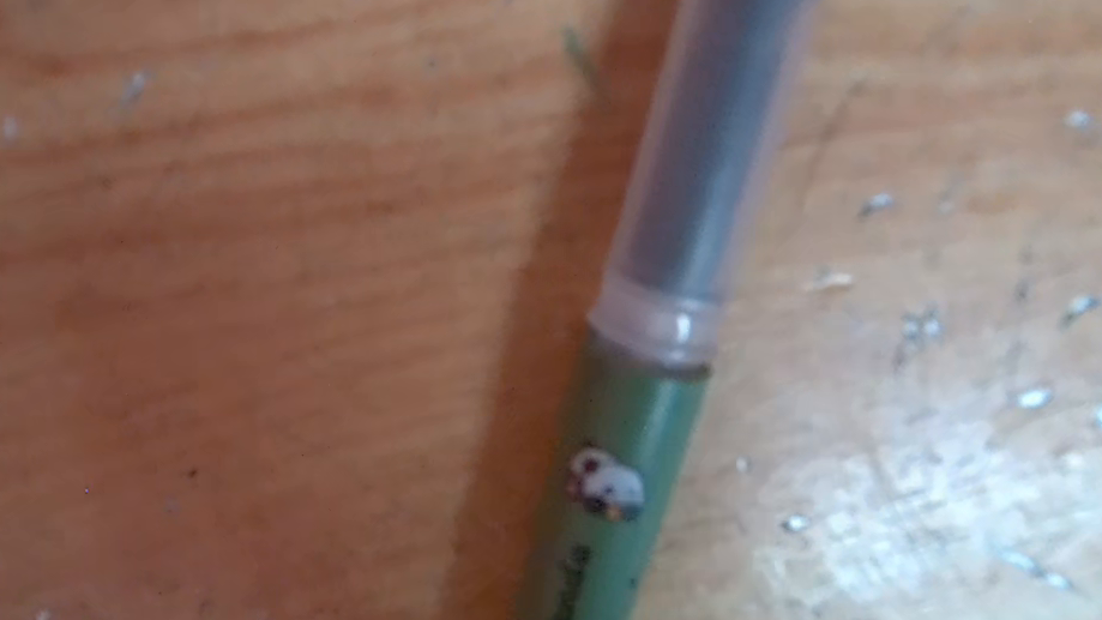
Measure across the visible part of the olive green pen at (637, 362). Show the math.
Actual size ~ 1.1 cm
Opposite edges: (584, 347), (705, 382)
Apparent size = sqrt((705 - 584)**2 + (382 - 347)**2) = 126 px
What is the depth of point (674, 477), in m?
0.07
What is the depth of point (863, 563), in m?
0.08
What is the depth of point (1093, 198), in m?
0.07
